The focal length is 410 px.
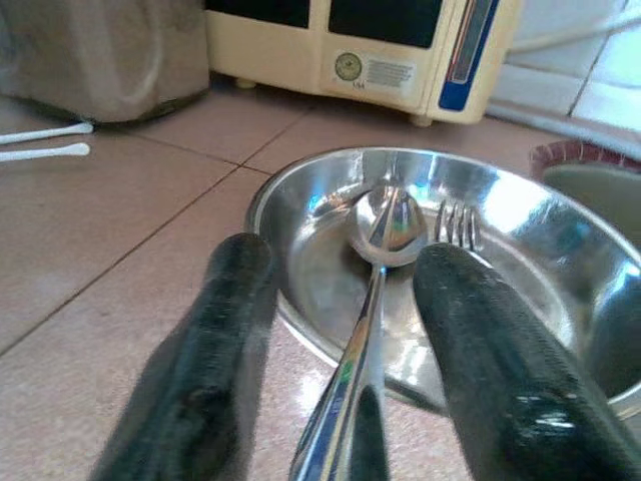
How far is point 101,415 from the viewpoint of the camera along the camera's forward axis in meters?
0.125

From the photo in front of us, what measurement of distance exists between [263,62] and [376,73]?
0.293ft

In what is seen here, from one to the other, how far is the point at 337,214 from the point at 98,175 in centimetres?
14.1

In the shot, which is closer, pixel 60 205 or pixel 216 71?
pixel 60 205

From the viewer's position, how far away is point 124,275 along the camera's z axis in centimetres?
17.4

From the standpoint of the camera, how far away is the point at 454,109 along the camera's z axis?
0.293m

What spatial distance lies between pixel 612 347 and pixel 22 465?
0.655 feet

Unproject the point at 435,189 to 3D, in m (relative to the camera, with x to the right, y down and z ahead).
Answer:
(0.063, -0.028, 0.229)

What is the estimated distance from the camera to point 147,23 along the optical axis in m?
0.248

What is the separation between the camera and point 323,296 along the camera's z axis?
0.177 m

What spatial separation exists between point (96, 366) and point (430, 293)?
118 mm

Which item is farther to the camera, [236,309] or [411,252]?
[411,252]

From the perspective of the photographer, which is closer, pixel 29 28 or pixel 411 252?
pixel 411 252

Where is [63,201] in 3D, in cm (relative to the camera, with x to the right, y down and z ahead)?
(-13.6, -2.0, 21.0)

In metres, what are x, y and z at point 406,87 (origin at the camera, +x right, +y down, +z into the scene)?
(0.060, -0.110, 0.292)

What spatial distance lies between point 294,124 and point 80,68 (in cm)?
14.6

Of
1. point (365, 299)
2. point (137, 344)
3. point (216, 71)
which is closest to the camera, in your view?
point (137, 344)

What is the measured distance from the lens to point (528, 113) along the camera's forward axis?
14.66 inches

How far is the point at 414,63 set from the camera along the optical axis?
0.921ft

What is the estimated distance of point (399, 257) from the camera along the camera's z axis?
0.188 meters

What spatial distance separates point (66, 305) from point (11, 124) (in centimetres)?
18.3

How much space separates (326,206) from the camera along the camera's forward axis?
0.693 feet

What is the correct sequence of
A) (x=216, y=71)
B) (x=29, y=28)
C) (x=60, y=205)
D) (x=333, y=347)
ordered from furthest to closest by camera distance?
(x=216, y=71) → (x=29, y=28) → (x=60, y=205) → (x=333, y=347)
